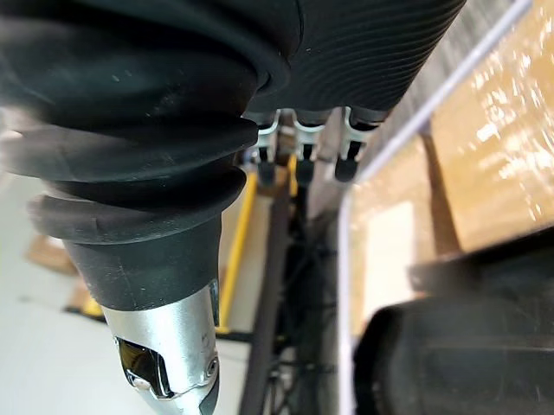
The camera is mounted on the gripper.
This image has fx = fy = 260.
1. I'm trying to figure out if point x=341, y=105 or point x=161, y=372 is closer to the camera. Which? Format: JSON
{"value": "point x=161, y=372"}
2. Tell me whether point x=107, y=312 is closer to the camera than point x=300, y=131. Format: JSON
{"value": true}
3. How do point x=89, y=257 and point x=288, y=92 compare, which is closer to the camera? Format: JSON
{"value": "point x=89, y=257"}
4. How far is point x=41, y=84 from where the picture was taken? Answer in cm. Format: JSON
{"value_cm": 4.2}
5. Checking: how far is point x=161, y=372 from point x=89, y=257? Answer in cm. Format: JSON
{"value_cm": 4.7}
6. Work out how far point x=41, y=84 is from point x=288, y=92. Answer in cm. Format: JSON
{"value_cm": 7.7}
